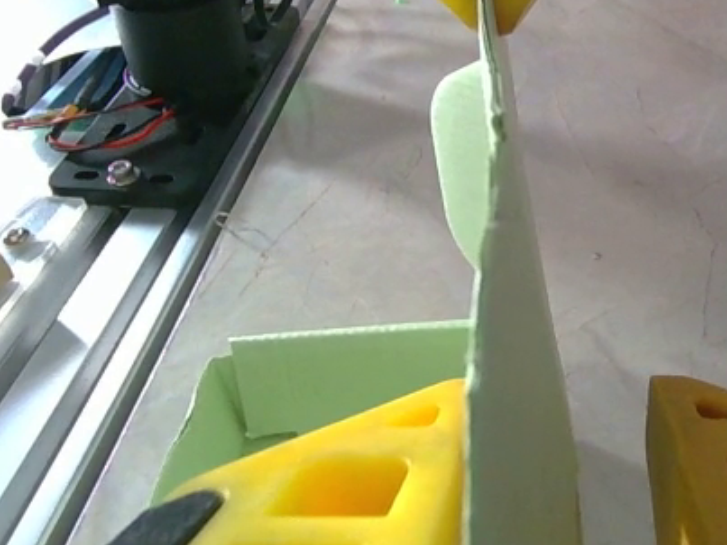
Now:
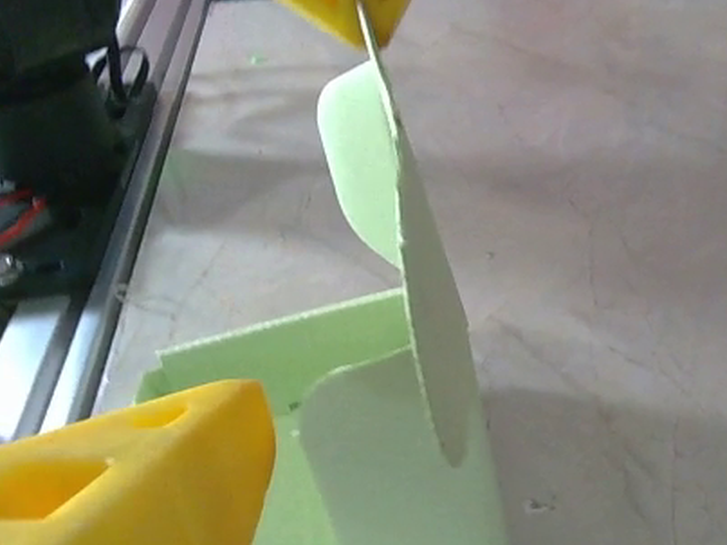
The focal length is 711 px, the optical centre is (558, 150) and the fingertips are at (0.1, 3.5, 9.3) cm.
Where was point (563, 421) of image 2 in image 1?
[643, 471]
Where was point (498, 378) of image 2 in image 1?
[580, 399]
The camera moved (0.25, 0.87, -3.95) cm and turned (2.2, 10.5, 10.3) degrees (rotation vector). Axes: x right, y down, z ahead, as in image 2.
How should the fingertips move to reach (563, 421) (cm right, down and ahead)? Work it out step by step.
Same point in image 1: (643, 471)
Lens distortion: small
Corrected for the turn = (643, 471) rotated by (-2.2, -10.5, -10.3) degrees = (572, 491)
Disparity in y = 491 - 421 = 70 px
Pixels from centre = 491 - 150 = 341 px
Depth = (focal length * move down - pixels from centre * move ahead) / disparity = (711 * 0.87 - 341 * (-3.95)) / 70 = (618.57 - (-1346.95)) / 70 = 1965.52 / 70 = 28.1 cm
Right of the camera = (x - centre x) * depth / focal length = (563 - 558) * 28.1 / 711 = 0.2 cm
Down from the camera = (y - centre y) * depth / focal length = (421 - 150) * 28.1 / 711 = 10.7 cm
From the fingertips = (right, down, depth) - fingertips = (0.2, 10.7, 28.1) - (0.1, 3.5, 9.3) = (0.1, 7.2, 18.8) cm
Between the fingers? no
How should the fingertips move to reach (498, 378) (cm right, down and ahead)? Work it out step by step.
Same point in image 1: (580, 399)
Lens distortion: small
Corrected for the turn = (580, 399) rotated by (-2.2, -10.5, -10.3) degrees = (497, 435)
Disparity in y = 435 - 378 = 57 px
Pixels from centre = 435 - 150 = 285 px
Depth = (focal length * move down - pixels from centre * move ahead) / disparity = (711 * 0.87 - 285 * (-3.95)) / 57 = (618.57 - (-1125.75)) / 57 = 1744.32 / 57 = 30.6 cm
Right of the camera = (x - centre x) * depth / focal length = (498 - 558) * 30.6 / 711 = -2.6 cm
Down from the camera = (y - centre y) * depth / focal length = (378 - 150) * 30.6 / 711 = 9.8 cm
From the fingertips = (right, down, depth) - fingertips = (-2.6, 9.8, 30.6) - (0.1, 3.5, 9.3) = (-2.7, 6.3, 21.3) cm
Between the fingers? no
